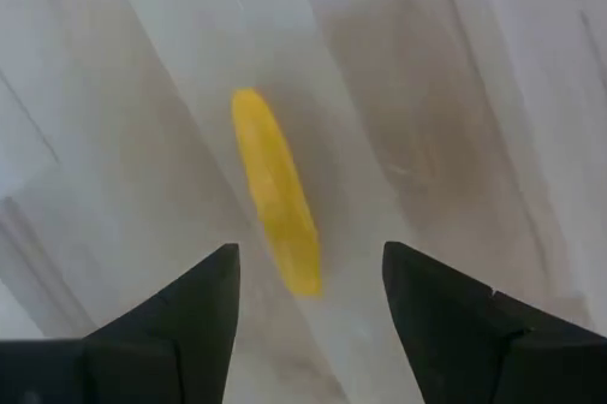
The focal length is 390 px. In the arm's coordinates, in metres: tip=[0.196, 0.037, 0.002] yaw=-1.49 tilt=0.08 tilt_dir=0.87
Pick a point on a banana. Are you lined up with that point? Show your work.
Banana: at (274, 190)
Where the gripper would land: (312, 242)
Gap right in the image ≈ -0.012 m
Gap up in the image ≈ 0.017 m
Image right, in the arm's axes = (cos(yaw), sin(yaw)) = (cos(-1.49), sin(-1.49)) = (0.081, -0.997)
Image up, in the arm's axes = (-sin(yaw), cos(yaw)) = (0.997, 0.081)
Move = gap right × image right + gap up × image up = -0.012 × (0.081, -0.997) + 0.017 × (0.997, 0.081) = (0.016, 0.013) m
New position = tip + move = (0.196, 0.037) + (0.016, 0.013) = (0.212, 0.050) m
Distance to move = √(0.016² + 0.013²) = 0.021 m
Lined up (within 0.02 m)? 0.021 ≥ 0.02, so no
